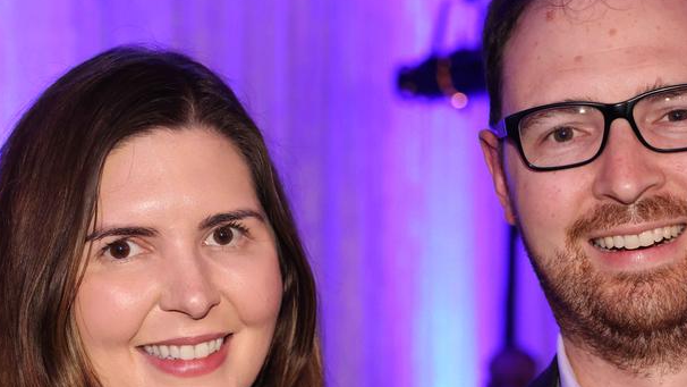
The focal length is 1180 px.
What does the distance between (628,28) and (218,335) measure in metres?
0.89

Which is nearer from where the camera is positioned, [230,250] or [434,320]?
[230,250]

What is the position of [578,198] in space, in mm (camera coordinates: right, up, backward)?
(399, -7, -1995)

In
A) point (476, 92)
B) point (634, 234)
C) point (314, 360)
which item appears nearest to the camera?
point (634, 234)

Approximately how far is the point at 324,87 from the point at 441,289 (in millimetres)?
1332

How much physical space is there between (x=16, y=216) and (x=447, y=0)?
441cm

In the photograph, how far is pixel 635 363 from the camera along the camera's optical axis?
1990 millimetres

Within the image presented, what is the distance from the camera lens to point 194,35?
621 cm

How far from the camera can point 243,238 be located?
2.14 metres

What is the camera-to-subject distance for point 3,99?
5717mm

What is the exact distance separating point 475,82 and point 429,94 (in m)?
0.34

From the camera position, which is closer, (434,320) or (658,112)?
(658,112)

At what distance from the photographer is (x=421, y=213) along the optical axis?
6.72 m

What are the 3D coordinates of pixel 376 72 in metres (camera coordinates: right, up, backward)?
(0.19, 0.67, -6.65)

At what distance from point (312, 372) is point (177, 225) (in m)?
0.54

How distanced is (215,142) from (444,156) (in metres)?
4.71

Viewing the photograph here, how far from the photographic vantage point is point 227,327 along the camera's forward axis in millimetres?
2062

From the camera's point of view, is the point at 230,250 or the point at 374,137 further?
the point at 374,137

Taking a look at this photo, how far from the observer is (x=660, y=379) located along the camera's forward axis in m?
1.99

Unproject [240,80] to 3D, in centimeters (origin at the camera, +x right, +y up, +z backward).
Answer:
(-53, 59, -628)

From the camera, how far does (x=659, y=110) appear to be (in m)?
2.01

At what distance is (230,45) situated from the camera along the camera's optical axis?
632 centimetres

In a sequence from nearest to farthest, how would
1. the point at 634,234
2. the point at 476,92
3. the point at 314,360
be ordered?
1. the point at 634,234
2. the point at 314,360
3. the point at 476,92
